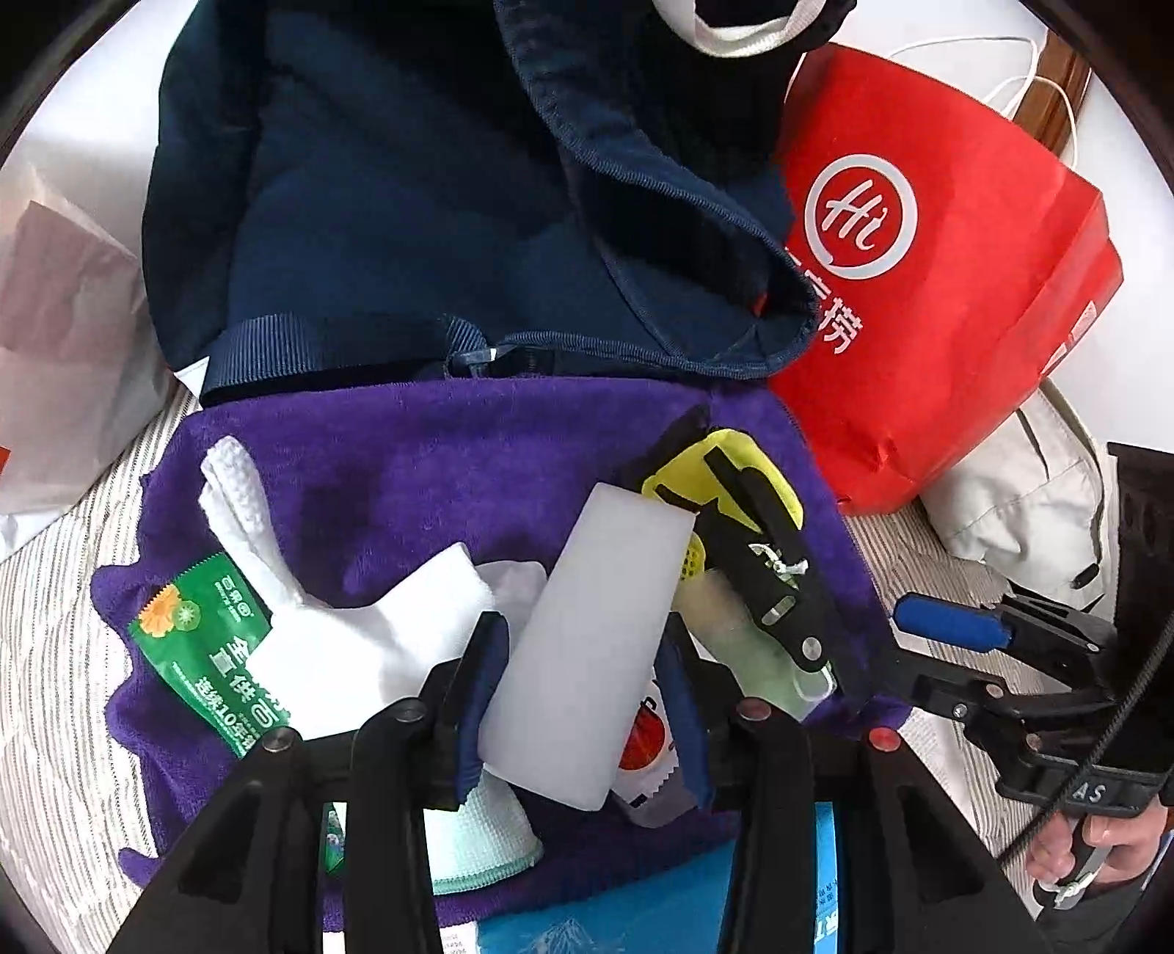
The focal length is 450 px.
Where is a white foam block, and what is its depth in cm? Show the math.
Location: (588, 639)
Endpoints: (525, 625), (652, 666)
Size in pixels = sqrt((652 - 525)**2 + (666 - 625)**2) = 133 px
Actual size ~ 3.3 cm
Depth = focal length * actual size / size in pixels = 450 * 3.3 / 133 = 11.2 cm
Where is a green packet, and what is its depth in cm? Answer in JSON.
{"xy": [213, 646], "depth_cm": 11.3}
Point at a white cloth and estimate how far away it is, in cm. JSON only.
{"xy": [353, 639], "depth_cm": 11.0}
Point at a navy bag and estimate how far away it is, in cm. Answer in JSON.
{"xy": [412, 191], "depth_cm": 17.8}
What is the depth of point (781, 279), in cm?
17.6
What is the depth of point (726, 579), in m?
0.183
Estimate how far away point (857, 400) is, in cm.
21.7
